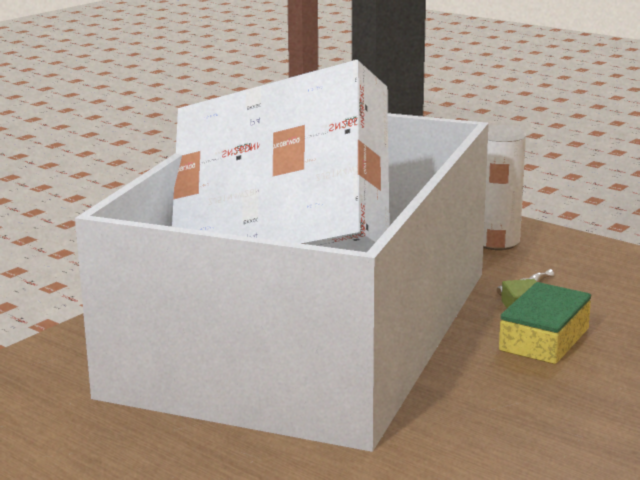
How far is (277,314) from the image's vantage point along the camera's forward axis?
3.202ft

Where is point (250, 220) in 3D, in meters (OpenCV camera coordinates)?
(-0.062, -0.018, 1.100)

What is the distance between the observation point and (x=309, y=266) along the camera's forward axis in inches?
37.40

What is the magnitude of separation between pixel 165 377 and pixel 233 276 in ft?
0.40

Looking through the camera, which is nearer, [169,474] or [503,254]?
[169,474]

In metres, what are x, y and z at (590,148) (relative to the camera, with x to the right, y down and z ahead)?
(0.937, -0.317, 4.241)

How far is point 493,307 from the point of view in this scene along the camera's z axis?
4.078ft

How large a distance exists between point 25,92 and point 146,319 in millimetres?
4171

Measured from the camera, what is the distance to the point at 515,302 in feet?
3.81

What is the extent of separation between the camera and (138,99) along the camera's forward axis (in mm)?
4887

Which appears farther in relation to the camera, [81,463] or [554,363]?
[554,363]

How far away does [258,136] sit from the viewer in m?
1.13

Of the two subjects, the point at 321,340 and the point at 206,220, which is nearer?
the point at 321,340

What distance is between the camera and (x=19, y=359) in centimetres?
114.6

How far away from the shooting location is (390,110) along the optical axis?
4.43 meters

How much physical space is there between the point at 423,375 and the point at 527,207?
265.9 cm

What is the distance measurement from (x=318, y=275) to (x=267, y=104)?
0.798ft

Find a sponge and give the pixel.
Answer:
[544,322]
